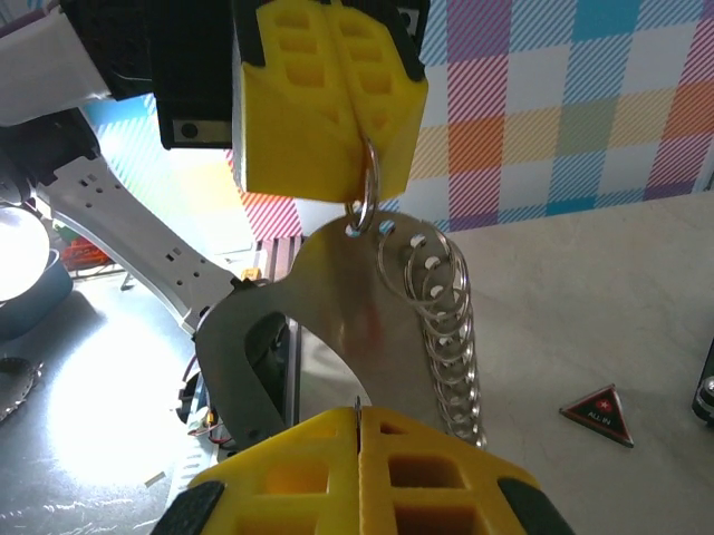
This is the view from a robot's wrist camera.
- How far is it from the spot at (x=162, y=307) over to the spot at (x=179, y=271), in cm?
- Around 29.7 centimetres, point to point.
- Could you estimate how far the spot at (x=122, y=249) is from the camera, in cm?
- Somewhere near 41.2 centimetres.
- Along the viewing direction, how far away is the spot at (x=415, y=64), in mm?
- Depth: 123 millimetres.
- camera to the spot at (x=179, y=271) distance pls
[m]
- That's 0.426 metres.
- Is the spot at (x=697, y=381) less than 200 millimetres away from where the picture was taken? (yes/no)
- no
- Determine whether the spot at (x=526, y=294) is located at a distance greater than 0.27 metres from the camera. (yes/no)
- yes
